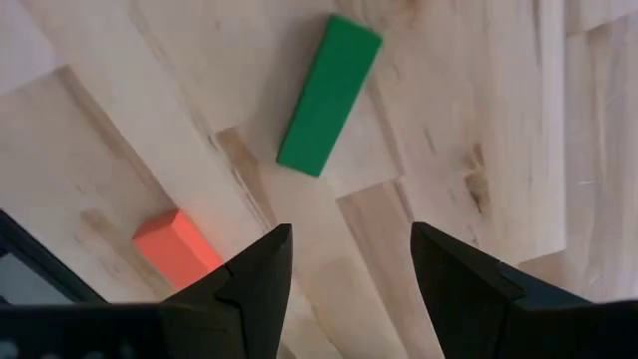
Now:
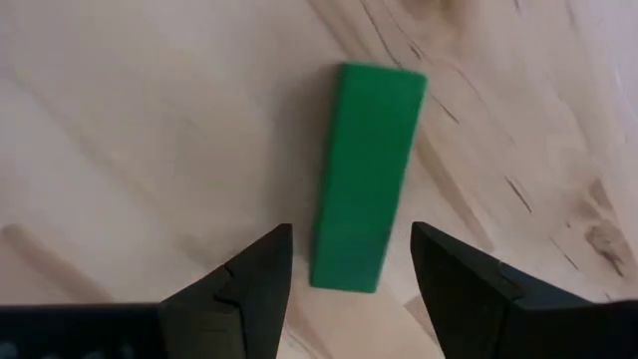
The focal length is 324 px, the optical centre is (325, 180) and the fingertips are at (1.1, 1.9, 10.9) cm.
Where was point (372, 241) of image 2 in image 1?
[324, 140]
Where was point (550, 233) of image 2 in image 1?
[443, 173]
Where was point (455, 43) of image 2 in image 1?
[410, 21]
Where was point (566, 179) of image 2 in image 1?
[460, 137]
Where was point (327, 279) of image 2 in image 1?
[288, 160]
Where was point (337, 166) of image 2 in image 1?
[314, 83]
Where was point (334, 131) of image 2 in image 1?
[317, 59]
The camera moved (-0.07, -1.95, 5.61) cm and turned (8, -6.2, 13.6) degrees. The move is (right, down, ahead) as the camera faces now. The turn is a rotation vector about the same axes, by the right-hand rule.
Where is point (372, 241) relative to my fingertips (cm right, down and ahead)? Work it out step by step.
Match in image 1: (324, 140)
Lens distortion: small
Without the rotation = (324, 140) rotated by (-8, 6.2, -13.6) degrees = (355, 182)
Shift in y = 182 − 241 = -59 px
Pixels from centre = 182 − 180 = 2 px
Depth = (focal length × move down − pixels from centre × move ahead) ÷ shift = (324 × (-1.95) − 2 × 5.61) ÷ (-59) = (-631.8 − 11.22) ÷ (-59) = -643.02 ÷ (-59) = 10.9 cm
Right of the camera = (x − centre x) × depth ÷ focal length = (372 − 325) × 10.9 ÷ 324 = 1.6 cm
Down from the camera = (y − centre y) × depth ÷ focal length = (241 − 180) × 10.9 ÷ 324 = 2.1 cm
Offset = (right, down, depth) − fingertips = (1.6, 2.1, 10.9) − (1.1, 1.9, 10.9) = (0.5, 0.2, 0.0) cm
Between the fingers? yes
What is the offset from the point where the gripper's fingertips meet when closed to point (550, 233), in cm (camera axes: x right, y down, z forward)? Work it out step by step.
Match in image 1: (443, 173)
Lens distortion: small
Without the rotation = (443, 173) rotated by (-8, 6.2, -13.6) degrees = (485, 185)
Shift in x = 485 − 550 = -65 px
Pixels from centre = 485 − 325 = 160 px
Depth = (focal length × move right − pixels from centre × move ahead) ÷ shift = (324 × (-0.07) − 160 × 5.61) ÷ (-65) = (-22.68 − 897.6) ÷ (-65) = -920.28 ÷ (-65) = 14.2 cm
Right of the camera ≈ 10.0 cm
Down from the camera ≈ 2.4 cm
Offset = (right, down, depth) − fingertips = (10.0, 2.4, 14.2) − (1.1, 1.9, 10.9) = (8.9, 0.5, 3.3) cm
Between the fingers? no
